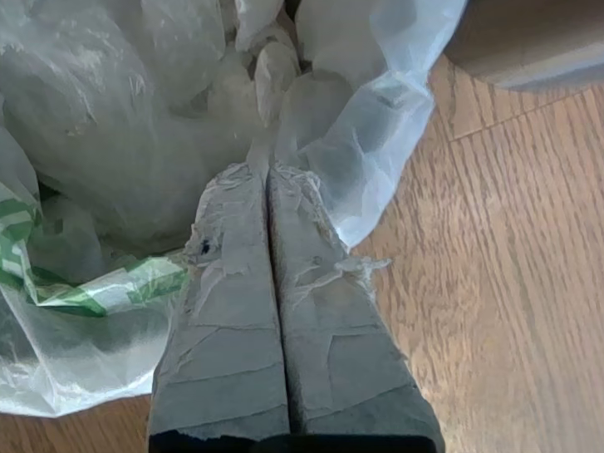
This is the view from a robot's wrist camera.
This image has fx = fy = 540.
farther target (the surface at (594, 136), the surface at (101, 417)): The surface at (594, 136).
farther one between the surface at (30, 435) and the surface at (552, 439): The surface at (552, 439).
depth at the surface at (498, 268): 519 mm.
